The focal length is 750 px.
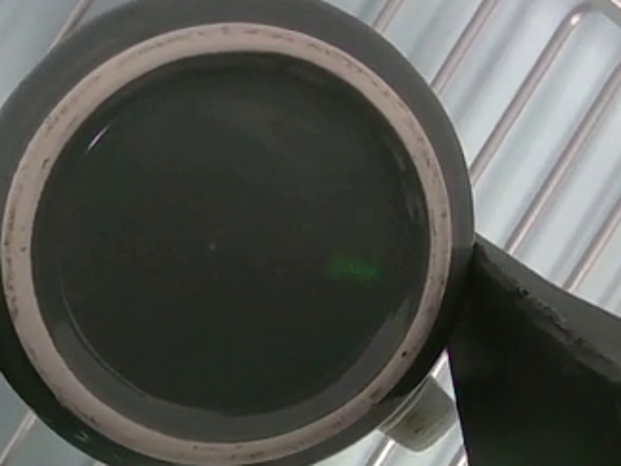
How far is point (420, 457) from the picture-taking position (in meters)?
0.276

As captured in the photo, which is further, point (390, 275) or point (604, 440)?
point (390, 275)

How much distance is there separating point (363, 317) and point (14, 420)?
15.7 cm

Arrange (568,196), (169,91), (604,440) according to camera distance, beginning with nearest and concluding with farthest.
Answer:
(604,440) < (169,91) < (568,196)

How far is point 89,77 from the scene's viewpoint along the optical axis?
0.341ft

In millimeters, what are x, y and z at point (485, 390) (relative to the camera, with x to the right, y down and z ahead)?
(27, 24, 121)

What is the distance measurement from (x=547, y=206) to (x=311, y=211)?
17.5 centimetres

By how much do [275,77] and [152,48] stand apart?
1.9 cm

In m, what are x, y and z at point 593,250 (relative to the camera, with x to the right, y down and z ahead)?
(0.100, 0.005, 0.278)

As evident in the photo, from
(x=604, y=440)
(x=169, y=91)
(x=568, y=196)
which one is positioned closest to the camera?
(x=604, y=440)

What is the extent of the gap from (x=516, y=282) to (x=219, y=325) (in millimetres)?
45

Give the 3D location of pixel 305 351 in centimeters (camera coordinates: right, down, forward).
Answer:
(-0.1, 1.9, 12.2)

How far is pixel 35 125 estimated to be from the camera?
10.5 cm

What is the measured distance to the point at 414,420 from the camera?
0.152 m

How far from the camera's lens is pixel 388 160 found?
0.117 meters

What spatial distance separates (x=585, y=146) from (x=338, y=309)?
0.593 feet

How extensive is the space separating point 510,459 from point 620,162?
0.631 ft

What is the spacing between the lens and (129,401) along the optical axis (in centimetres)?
11.6

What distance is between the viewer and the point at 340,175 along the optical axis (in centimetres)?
11.7

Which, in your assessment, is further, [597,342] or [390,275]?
[390,275]

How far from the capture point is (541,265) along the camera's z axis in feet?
0.903

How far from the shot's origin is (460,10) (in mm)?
249

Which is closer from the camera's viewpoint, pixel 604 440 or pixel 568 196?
pixel 604 440
